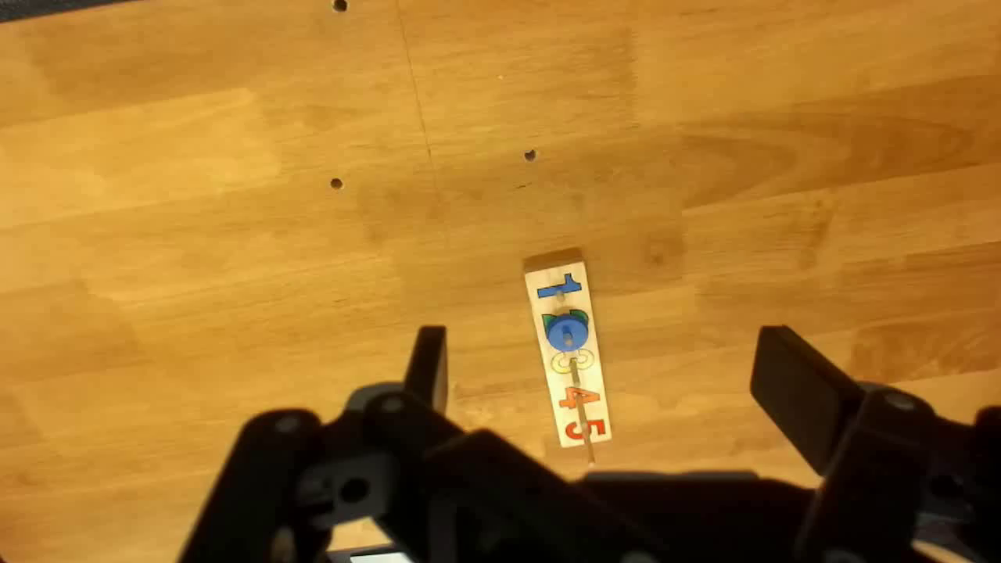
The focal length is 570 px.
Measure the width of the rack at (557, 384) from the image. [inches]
I'd put it at 2.1 inches.
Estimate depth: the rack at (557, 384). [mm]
Close to 571 millimetres.
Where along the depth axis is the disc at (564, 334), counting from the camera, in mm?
Maybe 530 millimetres.
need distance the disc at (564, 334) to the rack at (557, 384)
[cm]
Roughly 6.7 centimetres.
